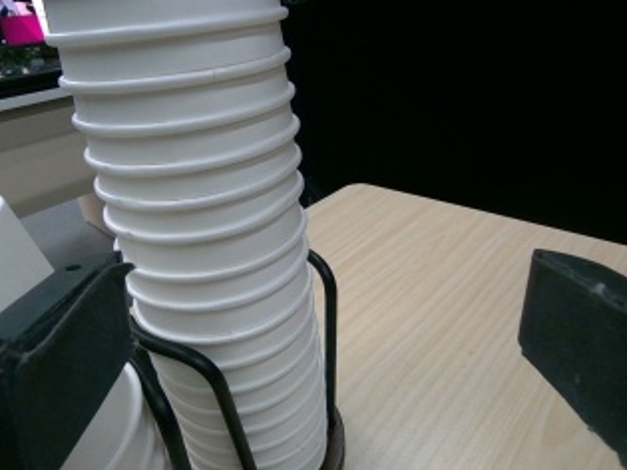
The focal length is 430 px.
Of the two, the spot at pixel <379, 237> and the spot at pixel <572, 371>, the farther is the spot at pixel <379, 237>.
The depth of the spot at pixel <452, 441> exceeds that of the spot at pixel <142, 28> by 14.6 centimetres.
Relative to the camera, the spot at pixel <568, 305> sits at a depth of 8.1 centimetres.
The depth at the spot at pixel <514, 447> is 26.5 centimetres.
